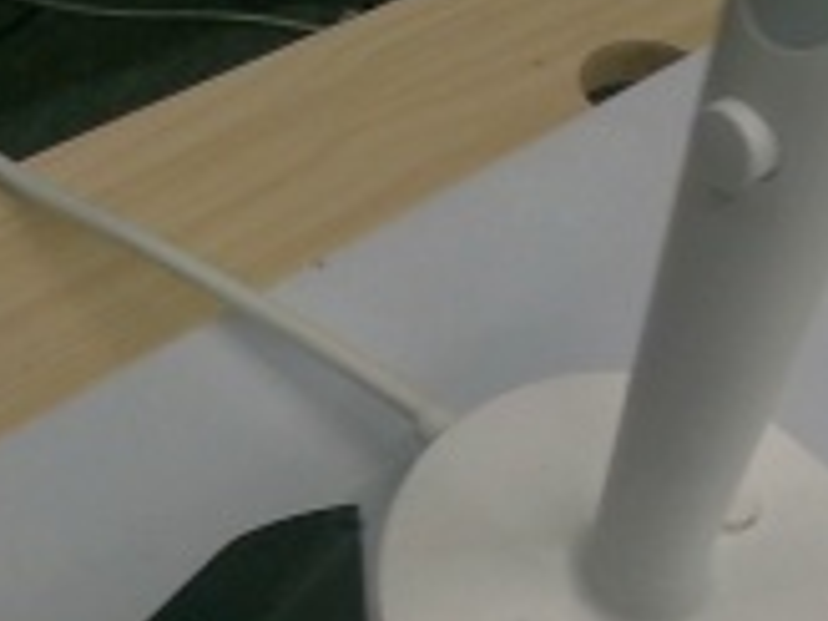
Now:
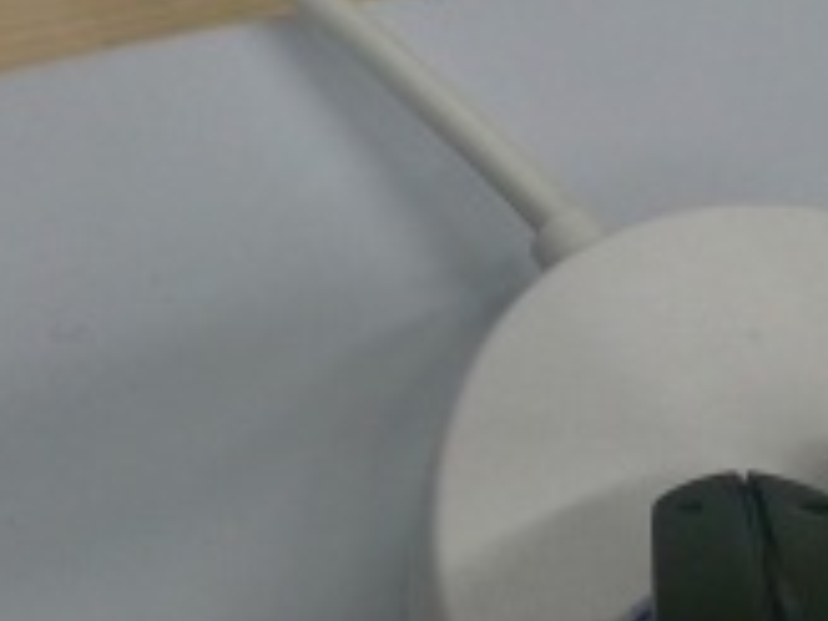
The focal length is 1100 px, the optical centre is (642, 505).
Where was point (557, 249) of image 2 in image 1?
[428, 434]
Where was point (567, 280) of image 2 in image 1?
[434, 457]
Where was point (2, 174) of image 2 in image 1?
[83, 466]
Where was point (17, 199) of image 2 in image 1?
[96, 479]
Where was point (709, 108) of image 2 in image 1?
[522, 295]
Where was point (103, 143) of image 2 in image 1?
[138, 430]
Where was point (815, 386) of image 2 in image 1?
[587, 488]
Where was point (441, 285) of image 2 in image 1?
[366, 466]
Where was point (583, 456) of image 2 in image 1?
[456, 564]
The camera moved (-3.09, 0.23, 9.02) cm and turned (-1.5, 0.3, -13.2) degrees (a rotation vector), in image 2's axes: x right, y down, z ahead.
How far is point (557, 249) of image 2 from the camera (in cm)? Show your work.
Match in image 1: (428, 434)
Lens distortion: small
With the camera's turn undone = (428, 434) rotated by (1.5, -0.3, 13.2) degrees = (447, 357)
Parallax in x = 447 - 557 = -110 px
Pixels from centre = 447 - 642 = -195 px
Depth = (focal length × move right - pixels from centre × move ahead) / parallax = (1100 × (-3.09) - (-195) × 9.02) / (-110) = (-3399 - (-1758.9)) / (-110) = -1640.1 / (-110) = 14.9 cm
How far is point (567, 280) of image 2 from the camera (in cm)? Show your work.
Match in image 1: (434, 457)
Lens distortion: small
With the camera's turn undone = (434, 457) rotated by (1.5, -0.3, 13.2) degrees = (447, 381)
Parallax in x = 447 - 567 = -120 px
Pixels from centre = 447 - 642 = -195 px
Depth = (focal length × move right - pixels from centre × move ahead) / parallax = (1100 × (-3.09) - (-195) × 9.02) / (-120) = (-3399 - (-1758.9)) / (-120) = -1640.1 / (-120) = 13.7 cm
